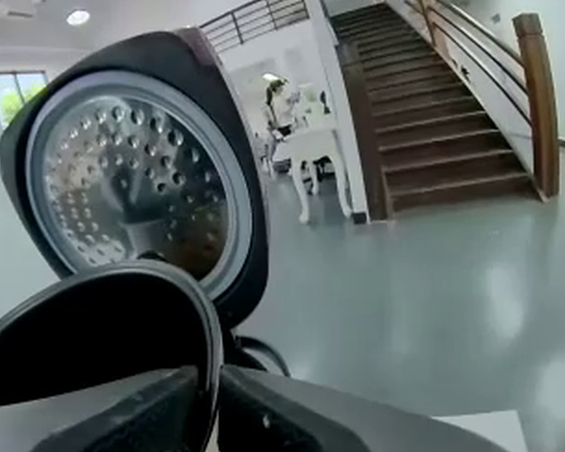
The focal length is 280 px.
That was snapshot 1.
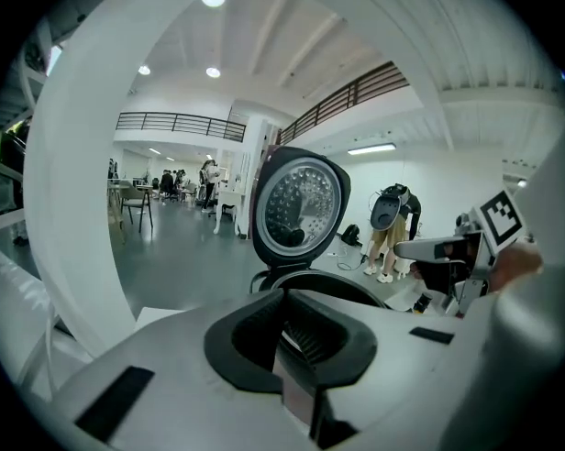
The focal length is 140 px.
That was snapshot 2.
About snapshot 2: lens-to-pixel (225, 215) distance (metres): 3.5
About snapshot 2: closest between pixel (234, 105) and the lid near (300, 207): lid near (300, 207)
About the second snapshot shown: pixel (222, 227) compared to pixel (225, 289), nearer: pixel (225, 289)
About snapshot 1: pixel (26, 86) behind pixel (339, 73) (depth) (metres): 2.2
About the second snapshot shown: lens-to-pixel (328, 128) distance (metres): 2.7
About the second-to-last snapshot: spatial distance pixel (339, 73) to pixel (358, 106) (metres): 0.3
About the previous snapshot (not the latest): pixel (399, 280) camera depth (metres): 1.6
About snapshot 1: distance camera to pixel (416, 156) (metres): 2.4
